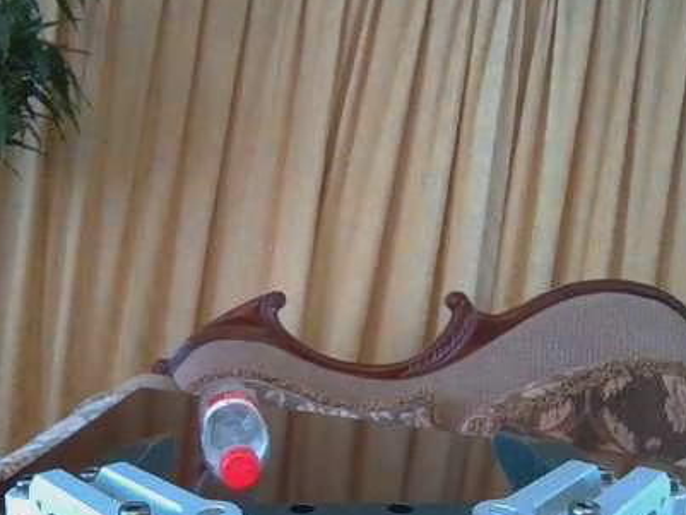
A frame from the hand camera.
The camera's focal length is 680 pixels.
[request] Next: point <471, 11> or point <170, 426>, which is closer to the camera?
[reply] Point <170, 426>.
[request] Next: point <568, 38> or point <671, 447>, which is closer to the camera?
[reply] Point <671, 447>.
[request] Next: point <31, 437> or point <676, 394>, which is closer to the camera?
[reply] Point <676, 394>.
